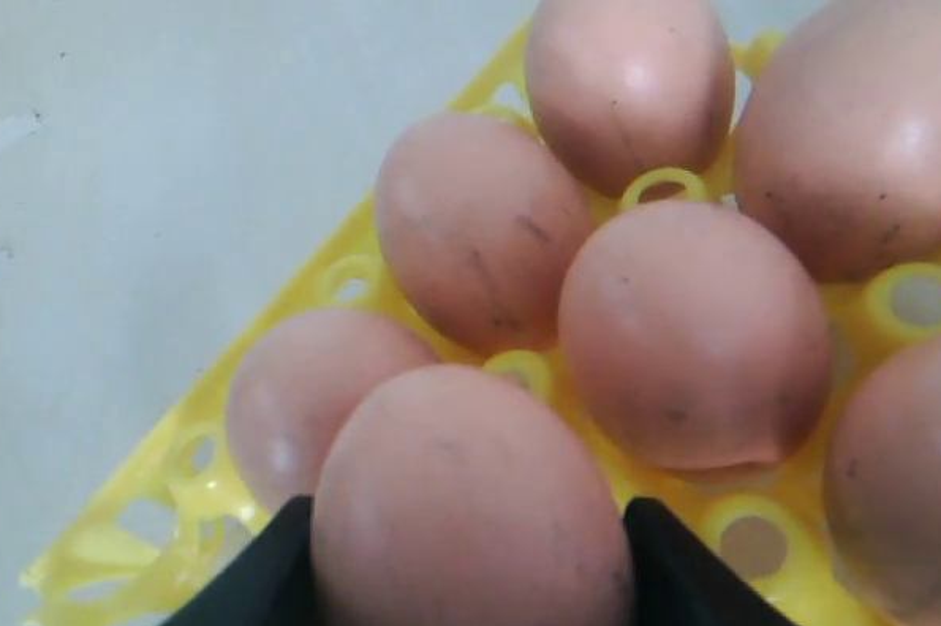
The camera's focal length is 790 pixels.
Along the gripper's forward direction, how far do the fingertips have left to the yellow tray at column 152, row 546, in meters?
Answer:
0.060 meters or so.
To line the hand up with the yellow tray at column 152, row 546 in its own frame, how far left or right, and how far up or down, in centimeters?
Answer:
It's 7.6 centimeters to the left and 3.4 centimeters down.
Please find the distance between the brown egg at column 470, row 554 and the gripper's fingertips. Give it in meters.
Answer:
0.035 meters from the fingertips.
